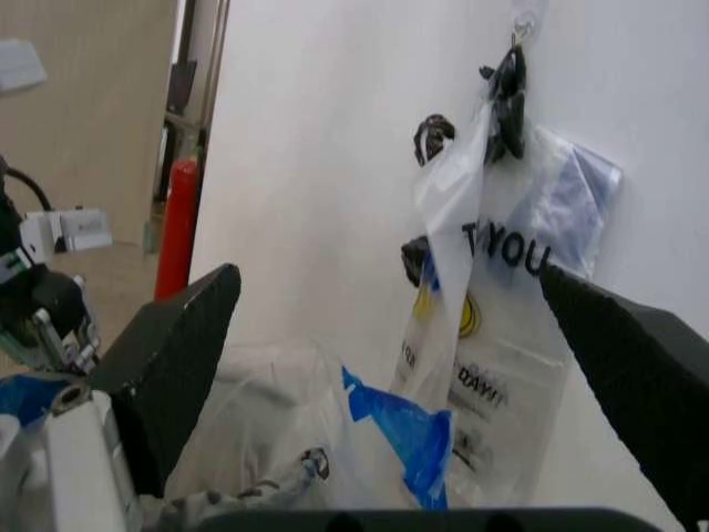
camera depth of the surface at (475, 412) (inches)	18.3
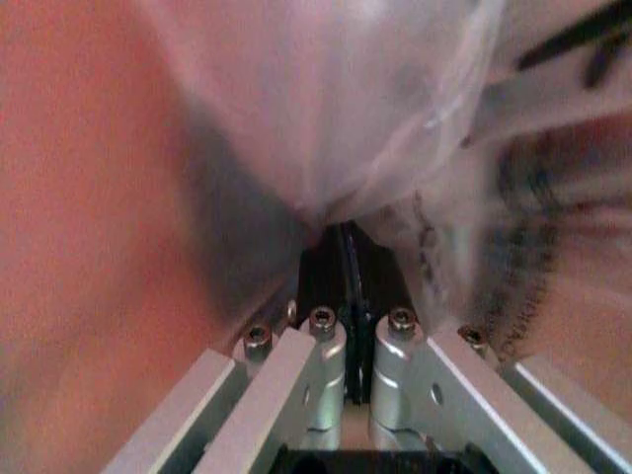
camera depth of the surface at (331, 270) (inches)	4.6
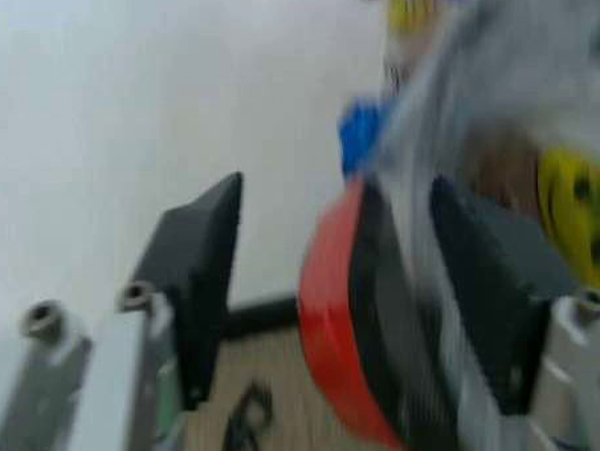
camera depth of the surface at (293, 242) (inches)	23.9
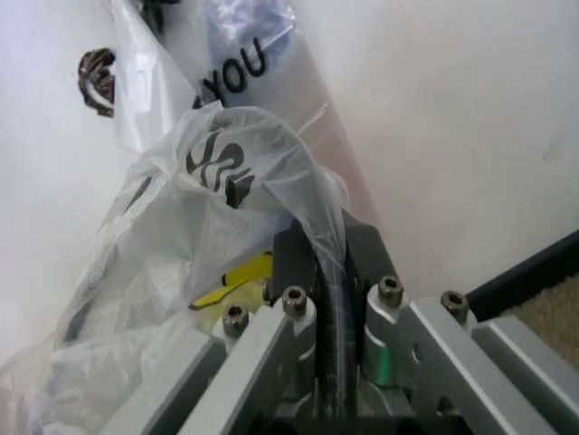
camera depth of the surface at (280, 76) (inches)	13.7
